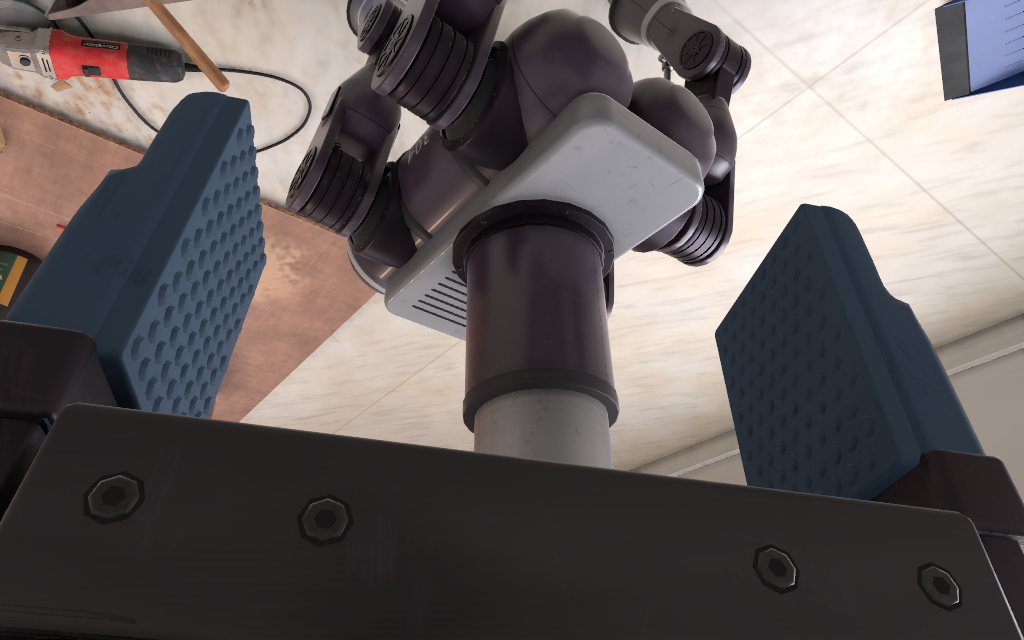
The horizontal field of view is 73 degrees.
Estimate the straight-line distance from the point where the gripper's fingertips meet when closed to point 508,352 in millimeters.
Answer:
549

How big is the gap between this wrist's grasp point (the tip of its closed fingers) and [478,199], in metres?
0.672

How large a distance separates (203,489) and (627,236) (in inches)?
30.52

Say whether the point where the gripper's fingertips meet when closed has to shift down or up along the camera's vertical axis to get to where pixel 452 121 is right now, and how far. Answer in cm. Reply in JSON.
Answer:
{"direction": "up", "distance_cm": 19.1}

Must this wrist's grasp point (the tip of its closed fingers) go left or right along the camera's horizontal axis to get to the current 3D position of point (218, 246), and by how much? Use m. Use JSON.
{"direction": "left", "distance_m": 0.045}

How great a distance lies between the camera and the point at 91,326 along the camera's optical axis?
76mm

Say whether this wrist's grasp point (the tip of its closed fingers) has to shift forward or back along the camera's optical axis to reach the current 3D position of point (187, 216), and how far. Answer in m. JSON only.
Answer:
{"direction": "back", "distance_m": 0.039}

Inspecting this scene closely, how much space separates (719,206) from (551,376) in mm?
419

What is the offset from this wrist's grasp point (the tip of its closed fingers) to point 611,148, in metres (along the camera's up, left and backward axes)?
(0.156, -0.099, -0.562)

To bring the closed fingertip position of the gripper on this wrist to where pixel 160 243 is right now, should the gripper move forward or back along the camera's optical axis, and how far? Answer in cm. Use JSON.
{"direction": "back", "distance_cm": 4.3}

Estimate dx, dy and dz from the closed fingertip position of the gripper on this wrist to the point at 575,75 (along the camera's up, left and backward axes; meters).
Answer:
(0.228, -0.062, -0.558)

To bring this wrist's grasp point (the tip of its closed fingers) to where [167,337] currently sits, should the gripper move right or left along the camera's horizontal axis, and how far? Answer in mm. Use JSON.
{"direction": "left", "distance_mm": 46}

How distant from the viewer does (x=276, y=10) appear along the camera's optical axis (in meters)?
1.205

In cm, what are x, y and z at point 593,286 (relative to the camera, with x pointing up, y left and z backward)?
(3.6, -8.8, -74.7)

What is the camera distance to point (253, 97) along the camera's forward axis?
1.361 m

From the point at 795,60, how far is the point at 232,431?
1.462 metres

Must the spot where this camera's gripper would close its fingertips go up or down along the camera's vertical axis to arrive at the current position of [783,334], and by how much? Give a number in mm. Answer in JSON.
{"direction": "down", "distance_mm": 19}

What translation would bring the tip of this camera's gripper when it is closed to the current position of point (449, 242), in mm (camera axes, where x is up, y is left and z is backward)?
(76, 76, -688)

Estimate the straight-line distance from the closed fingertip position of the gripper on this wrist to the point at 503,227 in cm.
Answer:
63.6

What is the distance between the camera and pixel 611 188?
0.741 m
